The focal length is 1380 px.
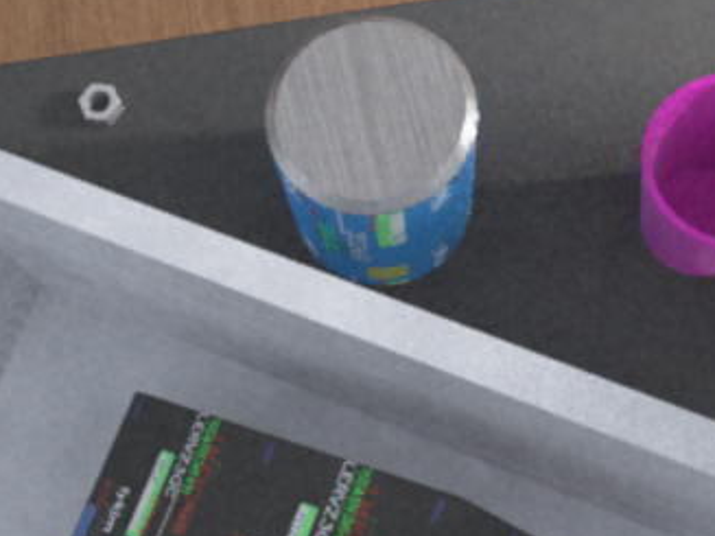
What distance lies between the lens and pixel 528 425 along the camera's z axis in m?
0.426

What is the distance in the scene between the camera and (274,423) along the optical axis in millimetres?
560

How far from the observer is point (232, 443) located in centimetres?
47.3

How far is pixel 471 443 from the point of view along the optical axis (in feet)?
1.685

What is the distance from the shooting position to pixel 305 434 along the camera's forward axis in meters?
0.558

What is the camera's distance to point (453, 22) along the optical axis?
0.603 metres
